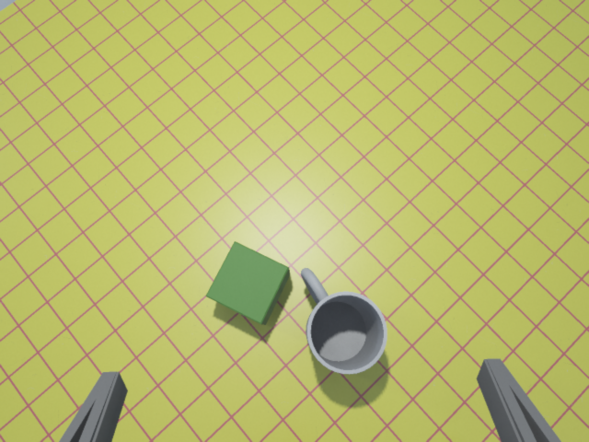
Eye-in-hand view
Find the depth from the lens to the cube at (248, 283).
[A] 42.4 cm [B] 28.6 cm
[A] 42.4 cm
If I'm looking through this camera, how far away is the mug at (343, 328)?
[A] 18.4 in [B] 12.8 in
[A] 18.4 in
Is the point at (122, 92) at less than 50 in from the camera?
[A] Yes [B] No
[A] Yes
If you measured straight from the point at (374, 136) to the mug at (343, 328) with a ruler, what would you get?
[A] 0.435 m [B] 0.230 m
[B] 0.230 m
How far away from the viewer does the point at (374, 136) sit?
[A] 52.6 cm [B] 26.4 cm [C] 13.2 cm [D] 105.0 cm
[A] 52.6 cm
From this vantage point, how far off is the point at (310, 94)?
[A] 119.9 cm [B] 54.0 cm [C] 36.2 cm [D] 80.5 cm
[B] 54.0 cm
